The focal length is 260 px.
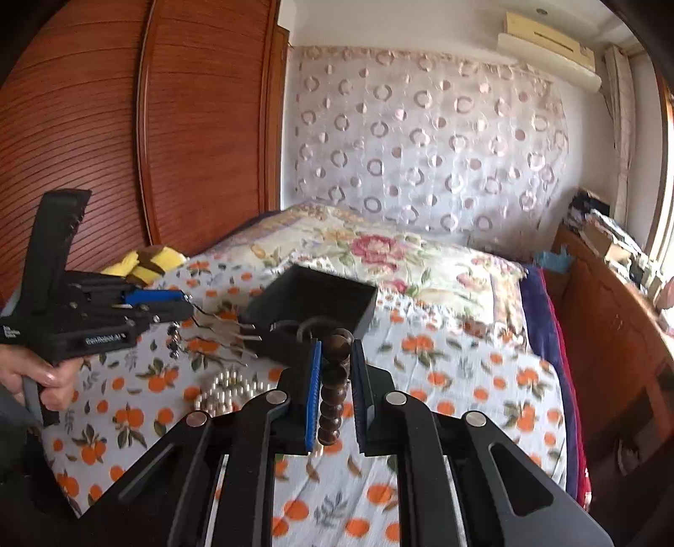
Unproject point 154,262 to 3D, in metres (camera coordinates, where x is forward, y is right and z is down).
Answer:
(0.565, -0.479, -0.057)

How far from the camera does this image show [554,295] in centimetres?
129.2

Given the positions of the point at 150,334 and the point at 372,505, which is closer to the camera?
the point at 372,505

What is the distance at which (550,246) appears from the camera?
1.55 m

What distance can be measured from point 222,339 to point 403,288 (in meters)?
0.73

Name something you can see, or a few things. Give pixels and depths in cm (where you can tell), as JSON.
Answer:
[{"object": "wooden wardrobe", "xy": [127, 147]}, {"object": "box", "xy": [337, 312], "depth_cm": 35.4}, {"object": "dark wooden bead bracelet", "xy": [333, 391]}]

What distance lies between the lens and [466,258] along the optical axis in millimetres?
1147

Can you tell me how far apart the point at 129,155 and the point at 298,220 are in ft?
2.90

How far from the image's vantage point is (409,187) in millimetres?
1898

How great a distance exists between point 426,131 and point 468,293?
138.6 cm

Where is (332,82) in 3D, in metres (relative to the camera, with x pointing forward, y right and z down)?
(1.666, -0.020, -1.656)

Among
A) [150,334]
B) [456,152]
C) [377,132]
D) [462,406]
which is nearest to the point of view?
[462,406]

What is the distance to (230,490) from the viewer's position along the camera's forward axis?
1.60 inches

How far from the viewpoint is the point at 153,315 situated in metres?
0.16

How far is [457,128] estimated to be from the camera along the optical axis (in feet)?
4.95

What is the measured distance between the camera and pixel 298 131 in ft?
6.56

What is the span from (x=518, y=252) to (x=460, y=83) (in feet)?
4.58

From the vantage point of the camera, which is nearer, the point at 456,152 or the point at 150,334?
the point at 150,334
